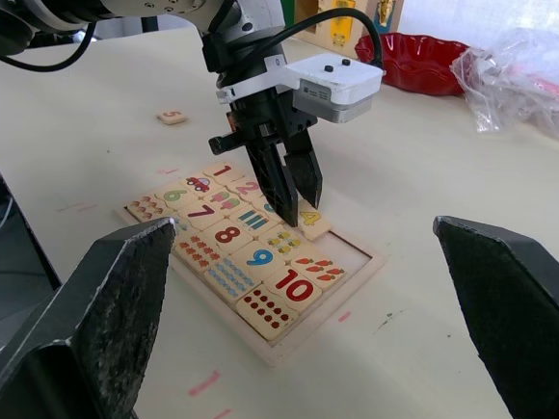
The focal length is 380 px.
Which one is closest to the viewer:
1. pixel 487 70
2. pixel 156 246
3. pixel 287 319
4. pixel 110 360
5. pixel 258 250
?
pixel 110 360

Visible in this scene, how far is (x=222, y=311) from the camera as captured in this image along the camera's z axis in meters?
0.25

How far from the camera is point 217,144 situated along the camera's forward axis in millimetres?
277

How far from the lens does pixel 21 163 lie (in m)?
0.38

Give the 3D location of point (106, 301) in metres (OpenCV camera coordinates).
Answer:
(-0.030, 0.016, 0.064)

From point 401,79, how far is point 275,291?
17.01 inches

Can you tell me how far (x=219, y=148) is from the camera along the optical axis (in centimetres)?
27.7

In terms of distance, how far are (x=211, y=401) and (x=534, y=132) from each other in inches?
20.10

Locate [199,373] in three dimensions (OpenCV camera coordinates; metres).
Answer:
(-0.047, 0.096, 0.217)

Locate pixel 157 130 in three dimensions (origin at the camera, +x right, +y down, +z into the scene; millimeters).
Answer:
(-147, -95, 444)

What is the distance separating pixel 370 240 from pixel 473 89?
35.6 cm

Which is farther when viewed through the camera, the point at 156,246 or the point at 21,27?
the point at 21,27

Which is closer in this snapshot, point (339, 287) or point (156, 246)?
point (156, 246)

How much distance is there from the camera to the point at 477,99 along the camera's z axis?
1.721ft

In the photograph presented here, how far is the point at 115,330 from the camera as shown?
0.07 m

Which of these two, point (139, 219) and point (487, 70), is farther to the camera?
point (487, 70)

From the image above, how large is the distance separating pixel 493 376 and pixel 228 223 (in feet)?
0.83

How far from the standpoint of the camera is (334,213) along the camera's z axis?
34.1cm

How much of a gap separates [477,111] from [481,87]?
38mm

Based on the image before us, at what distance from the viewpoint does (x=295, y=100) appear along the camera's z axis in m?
0.24

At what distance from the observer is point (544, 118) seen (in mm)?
477

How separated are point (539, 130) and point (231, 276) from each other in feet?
1.50

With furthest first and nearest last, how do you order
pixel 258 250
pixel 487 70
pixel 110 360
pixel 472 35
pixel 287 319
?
pixel 472 35
pixel 487 70
pixel 258 250
pixel 287 319
pixel 110 360
